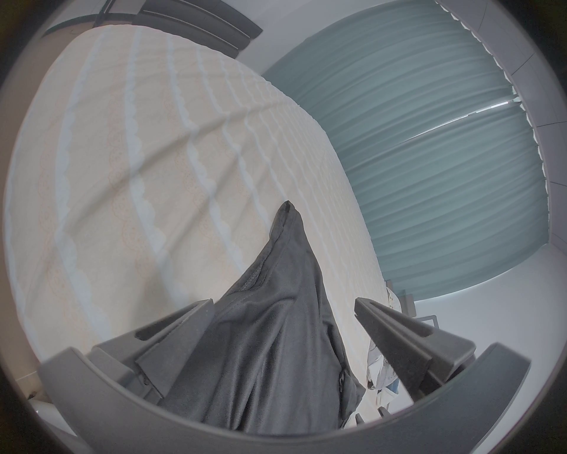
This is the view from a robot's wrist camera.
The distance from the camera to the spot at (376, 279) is 86 centimetres.
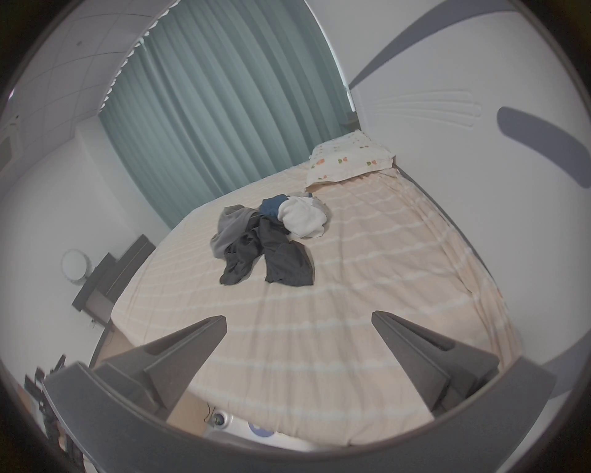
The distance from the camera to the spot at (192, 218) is 145 centimetres.
